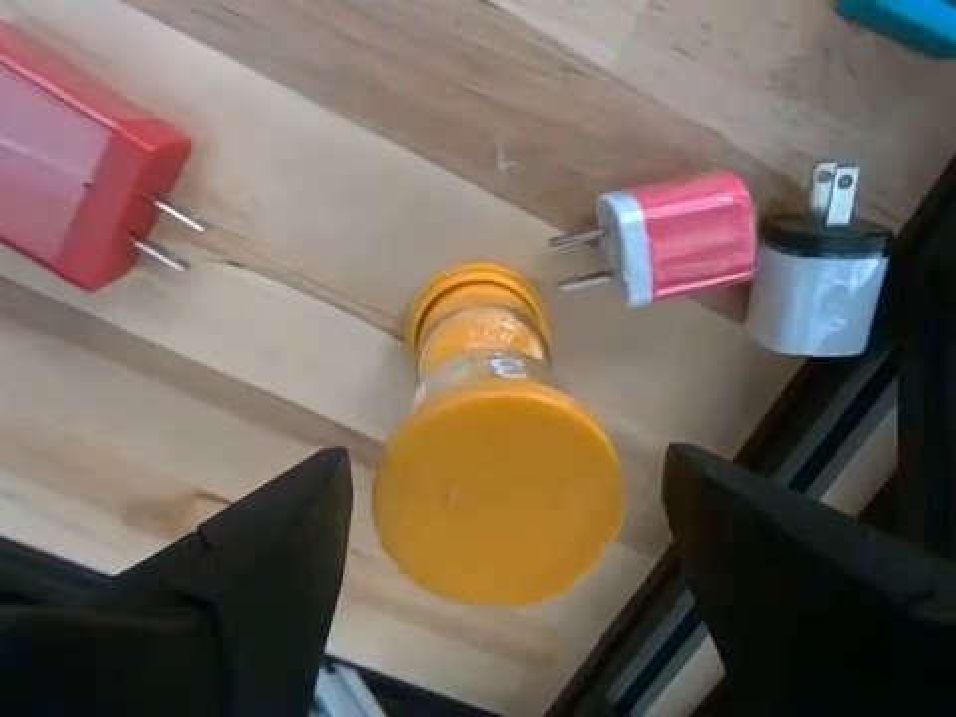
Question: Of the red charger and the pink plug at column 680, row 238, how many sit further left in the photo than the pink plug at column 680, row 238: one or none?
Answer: one

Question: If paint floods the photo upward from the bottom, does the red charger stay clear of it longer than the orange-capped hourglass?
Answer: yes

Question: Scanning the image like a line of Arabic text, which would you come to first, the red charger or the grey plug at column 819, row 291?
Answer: the grey plug

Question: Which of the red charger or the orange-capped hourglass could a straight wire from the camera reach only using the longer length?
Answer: the red charger

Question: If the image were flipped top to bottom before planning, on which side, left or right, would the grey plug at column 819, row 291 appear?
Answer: right

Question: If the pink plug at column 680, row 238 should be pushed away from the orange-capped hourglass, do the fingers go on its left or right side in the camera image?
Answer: left

